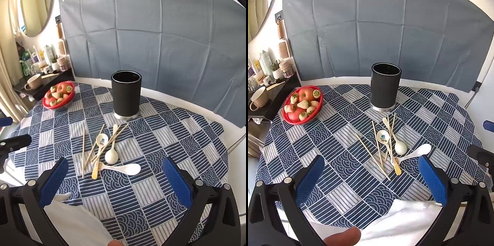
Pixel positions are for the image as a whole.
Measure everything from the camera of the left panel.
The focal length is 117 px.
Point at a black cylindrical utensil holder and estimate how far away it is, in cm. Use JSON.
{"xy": [126, 93], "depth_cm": 37.5}
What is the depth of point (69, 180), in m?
0.31
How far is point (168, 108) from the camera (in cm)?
49.7
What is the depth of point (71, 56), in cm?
64.8
